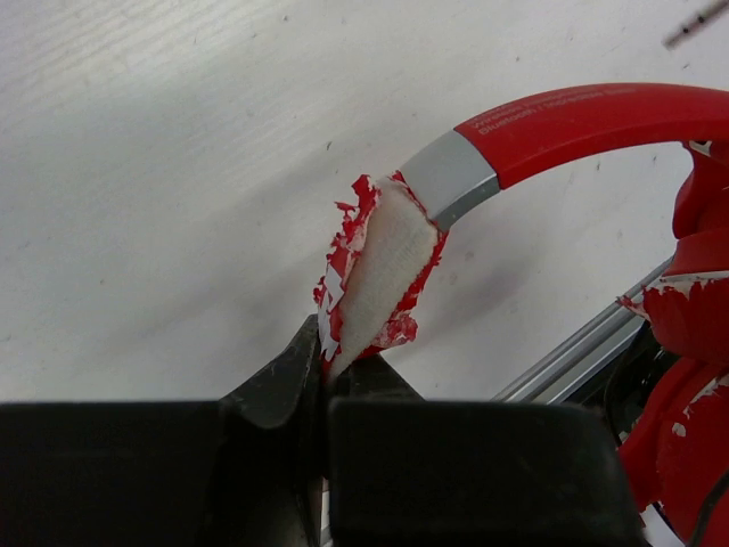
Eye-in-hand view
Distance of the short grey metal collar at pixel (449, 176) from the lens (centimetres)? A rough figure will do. 8 cm.
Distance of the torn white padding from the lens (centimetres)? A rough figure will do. 9 cm.
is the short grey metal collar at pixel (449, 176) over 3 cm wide No.
